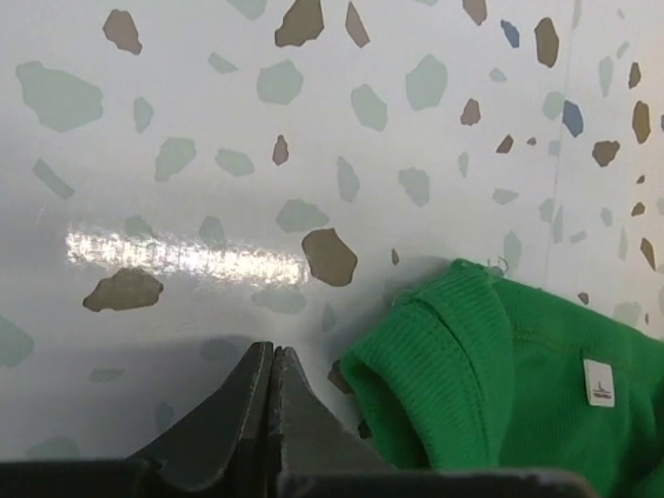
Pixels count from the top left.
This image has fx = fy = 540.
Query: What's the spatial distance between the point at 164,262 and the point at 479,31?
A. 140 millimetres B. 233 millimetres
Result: A
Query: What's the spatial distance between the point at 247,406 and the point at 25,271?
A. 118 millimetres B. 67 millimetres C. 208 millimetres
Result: B
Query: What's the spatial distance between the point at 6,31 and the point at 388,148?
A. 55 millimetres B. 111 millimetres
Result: B
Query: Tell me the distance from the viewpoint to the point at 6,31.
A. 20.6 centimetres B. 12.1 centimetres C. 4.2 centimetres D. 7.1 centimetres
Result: B
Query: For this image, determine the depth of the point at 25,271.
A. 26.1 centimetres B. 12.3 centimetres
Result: B
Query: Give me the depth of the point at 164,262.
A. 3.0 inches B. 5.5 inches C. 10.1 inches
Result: B
